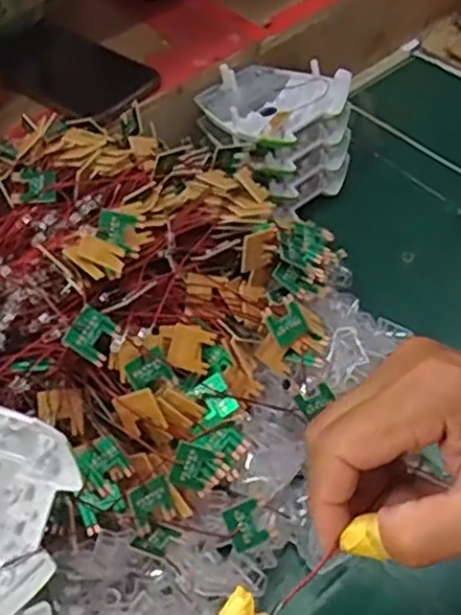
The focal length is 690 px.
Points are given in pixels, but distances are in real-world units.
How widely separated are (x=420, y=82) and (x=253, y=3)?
18.2 centimetres

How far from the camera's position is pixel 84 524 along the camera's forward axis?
370 millimetres

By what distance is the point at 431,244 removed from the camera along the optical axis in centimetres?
56.0

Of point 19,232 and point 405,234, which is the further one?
point 405,234

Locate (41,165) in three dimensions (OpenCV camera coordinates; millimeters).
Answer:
(-119, -90, 436)

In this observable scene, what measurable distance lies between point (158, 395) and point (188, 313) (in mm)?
53

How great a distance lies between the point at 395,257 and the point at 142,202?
9.43 inches

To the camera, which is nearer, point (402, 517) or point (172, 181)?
point (402, 517)

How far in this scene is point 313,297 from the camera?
45.4cm

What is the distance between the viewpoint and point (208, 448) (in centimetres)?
38.1

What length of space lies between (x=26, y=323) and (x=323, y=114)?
10.78 inches

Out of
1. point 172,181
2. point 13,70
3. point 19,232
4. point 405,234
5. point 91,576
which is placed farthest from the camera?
point 13,70

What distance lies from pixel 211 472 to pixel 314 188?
0.29 m

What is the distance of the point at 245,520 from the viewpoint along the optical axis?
38.0cm

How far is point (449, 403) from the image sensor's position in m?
0.24

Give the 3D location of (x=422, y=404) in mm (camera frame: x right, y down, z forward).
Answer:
(66, 33, 238)

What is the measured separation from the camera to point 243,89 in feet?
1.83

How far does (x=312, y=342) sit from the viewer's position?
1.421 ft

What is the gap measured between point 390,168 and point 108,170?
0.27m

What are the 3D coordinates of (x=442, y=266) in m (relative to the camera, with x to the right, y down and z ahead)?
(0.169, -0.033, 0.552)

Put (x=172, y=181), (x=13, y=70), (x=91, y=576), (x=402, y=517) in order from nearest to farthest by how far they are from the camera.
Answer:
(x=402, y=517), (x=91, y=576), (x=172, y=181), (x=13, y=70)

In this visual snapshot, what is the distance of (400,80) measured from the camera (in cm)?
68.4
